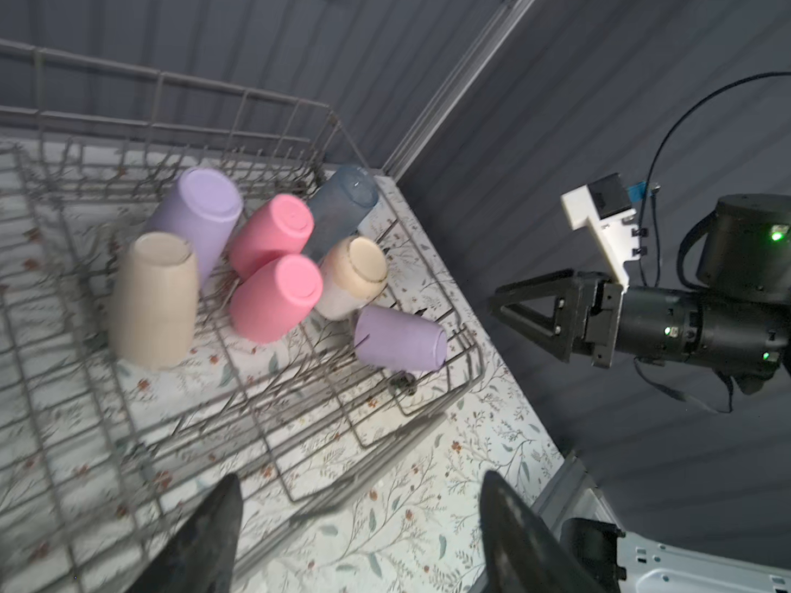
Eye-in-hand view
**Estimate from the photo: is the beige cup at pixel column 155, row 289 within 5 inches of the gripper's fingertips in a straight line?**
no

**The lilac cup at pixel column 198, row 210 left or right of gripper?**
left

